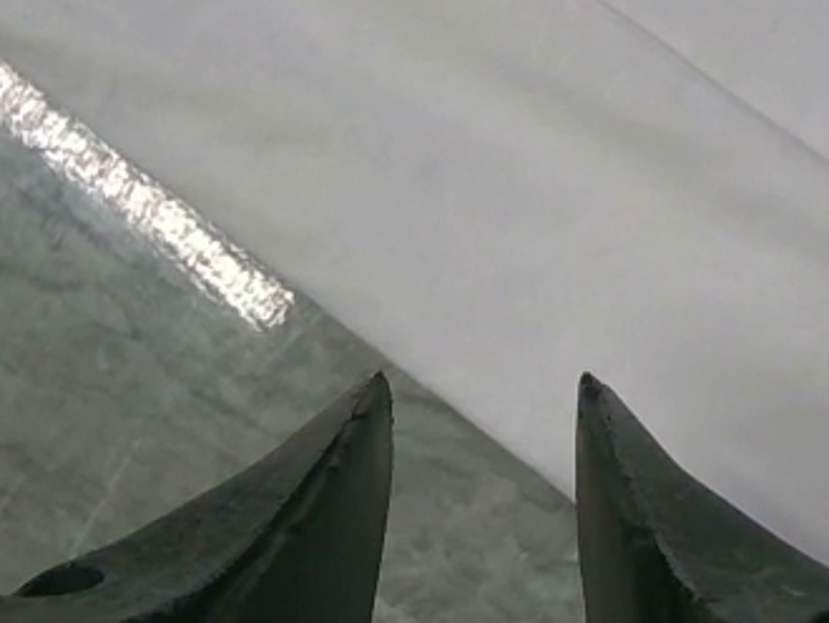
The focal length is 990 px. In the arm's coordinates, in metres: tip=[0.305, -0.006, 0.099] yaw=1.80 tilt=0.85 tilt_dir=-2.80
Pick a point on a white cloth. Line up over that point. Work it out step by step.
White cloth: pixel (486, 169)
Going straight down, the gripper lands at: (546, 347)
Gap right in the image ≈ -0.014 m
Gap up in the image ≈ 0.042 m
Image right, in the arm's axes = (cos(yaw), sin(yaw)) = (cos(1.80), sin(1.80)) = (-0.227, 0.974)
Image up, in the arm's axes = (-sin(yaw), cos(yaw)) = (-0.974, -0.227)
Move = gap right * image right + gap up * image up = -0.014 * (-0.227, 0.974) + 0.042 * (-0.974, -0.227) = (-0.038, -0.023) m
Goal = tip + move = (0.305, -0.006) + (-0.038, -0.023) = (0.267, -0.029) m
Length of the move = sqrt((-0.038)^2 + (-0.023)^2) = 0.044 m
Lined up before the move (within 0.02 m)? 0.044 >= 0.02, so no
